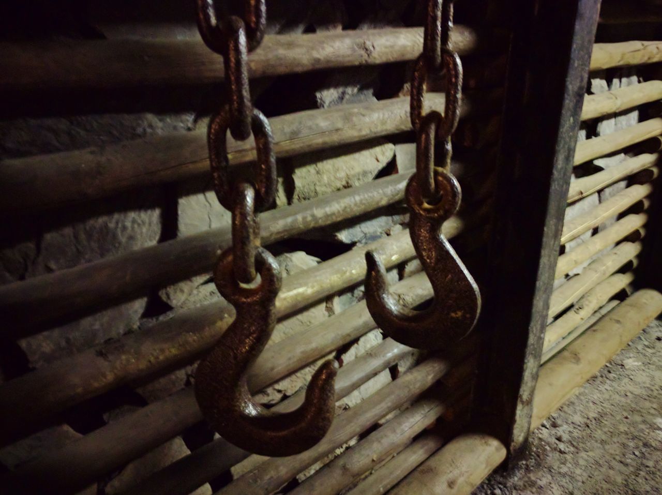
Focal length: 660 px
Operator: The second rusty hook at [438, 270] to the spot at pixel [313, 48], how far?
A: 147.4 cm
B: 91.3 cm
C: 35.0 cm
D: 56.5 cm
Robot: C
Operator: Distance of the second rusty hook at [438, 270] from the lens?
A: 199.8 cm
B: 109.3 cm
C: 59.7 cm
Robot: C
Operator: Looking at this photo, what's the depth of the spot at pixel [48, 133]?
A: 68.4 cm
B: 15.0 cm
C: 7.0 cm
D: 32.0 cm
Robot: A
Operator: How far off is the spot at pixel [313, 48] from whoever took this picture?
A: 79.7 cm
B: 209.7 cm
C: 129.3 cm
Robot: A
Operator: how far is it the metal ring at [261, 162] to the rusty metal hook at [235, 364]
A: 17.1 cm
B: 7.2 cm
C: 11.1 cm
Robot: A
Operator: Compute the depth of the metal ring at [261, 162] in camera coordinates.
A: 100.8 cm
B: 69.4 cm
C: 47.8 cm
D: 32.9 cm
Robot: C
